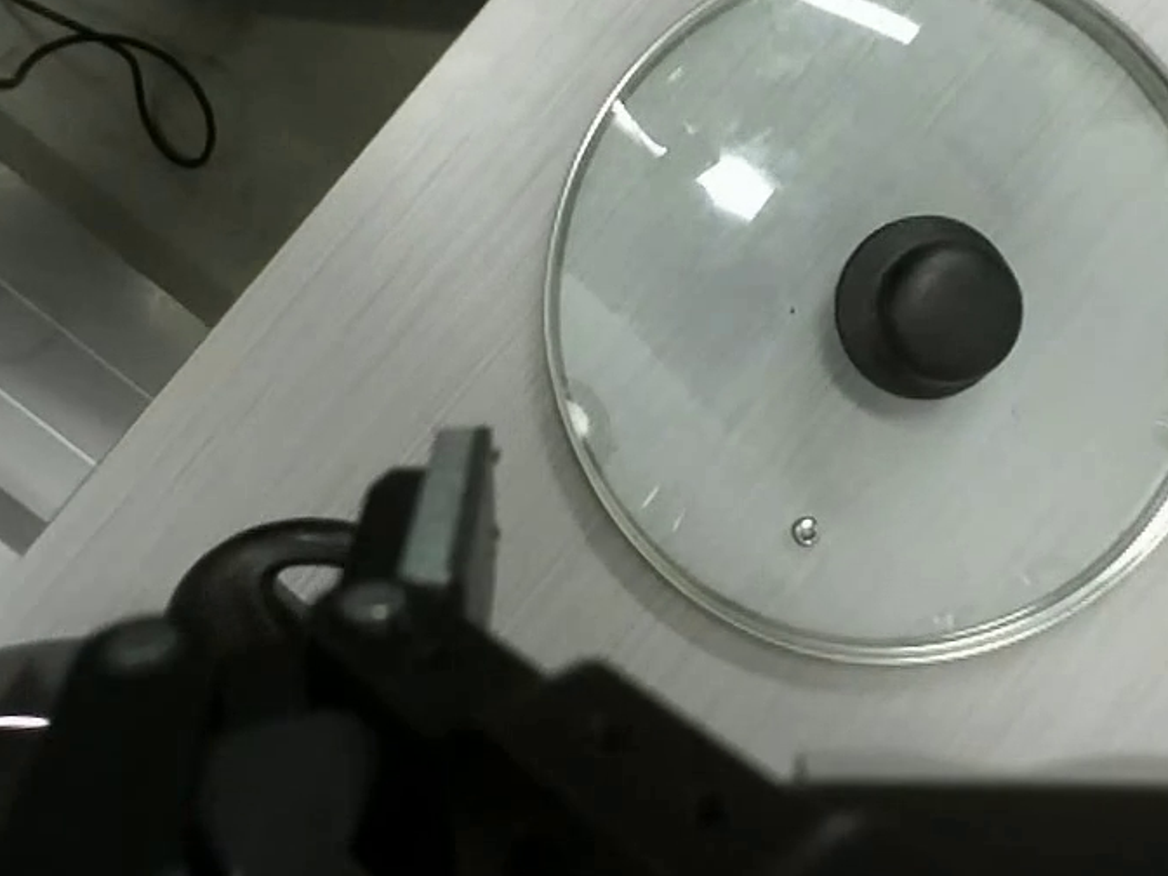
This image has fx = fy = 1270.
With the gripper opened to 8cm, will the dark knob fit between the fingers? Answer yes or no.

Yes

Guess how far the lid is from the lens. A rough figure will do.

It's about 42cm away.

